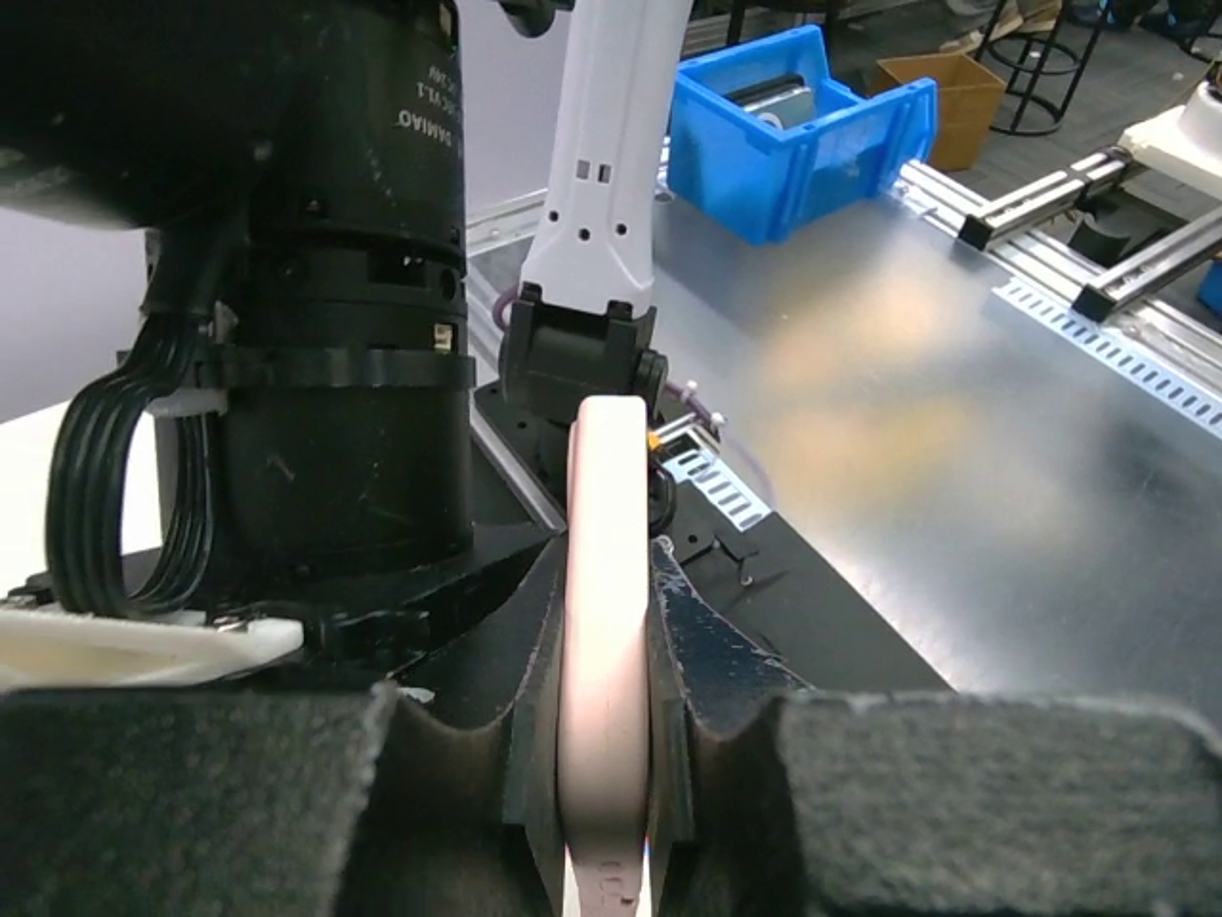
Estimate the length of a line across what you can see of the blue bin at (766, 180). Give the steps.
Physical size ≈ 18.0 cm
Opposite edges: (774, 37), (825, 213)
Size in pixels = √((825 − 774)² + (213 − 37)²) = 183 px
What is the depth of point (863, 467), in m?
0.527
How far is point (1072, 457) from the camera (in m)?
0.545
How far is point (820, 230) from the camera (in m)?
0.715
